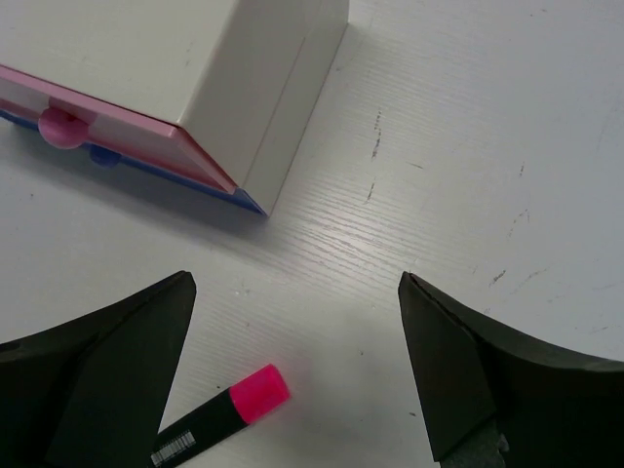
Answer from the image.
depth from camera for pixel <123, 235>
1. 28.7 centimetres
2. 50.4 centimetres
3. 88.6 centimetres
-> 1
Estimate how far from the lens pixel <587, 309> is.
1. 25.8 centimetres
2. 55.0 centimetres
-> 1
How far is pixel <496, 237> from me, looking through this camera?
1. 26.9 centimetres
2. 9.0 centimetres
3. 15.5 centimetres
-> 1
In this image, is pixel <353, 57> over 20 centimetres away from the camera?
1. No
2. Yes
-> 2
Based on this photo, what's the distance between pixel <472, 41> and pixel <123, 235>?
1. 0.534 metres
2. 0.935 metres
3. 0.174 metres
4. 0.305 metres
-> 4
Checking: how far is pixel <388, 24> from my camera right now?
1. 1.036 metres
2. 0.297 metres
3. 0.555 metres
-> 2
